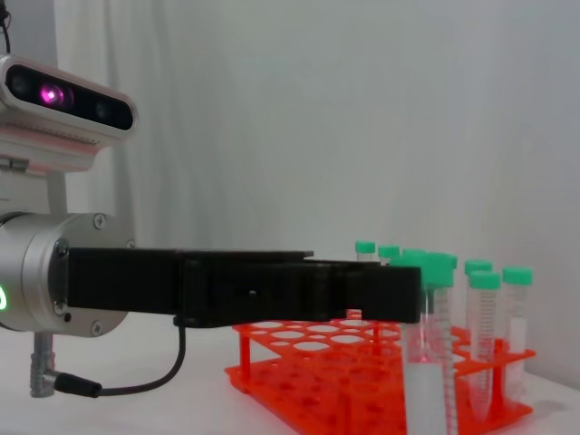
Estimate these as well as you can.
From the lens, the spot at (459, 175) is about 22 in away.
From the camera's viewpoint, the farther of the spot at (464, 194) and the spot at (566, 66) is the spot at (464, 194).
The photo places the spot at (408, 63) at a depth of 24 in.
The camera is separated from the spot at (546, 127) by 19 in.
Looking through the camera, the spot at (164, 362) is about 22 in away.
The camera is separated from the spot at (334, 212) by 28 in.
The straight-line distance between the spot at (459, 175) and the spot at (546, 127) is 4 in.
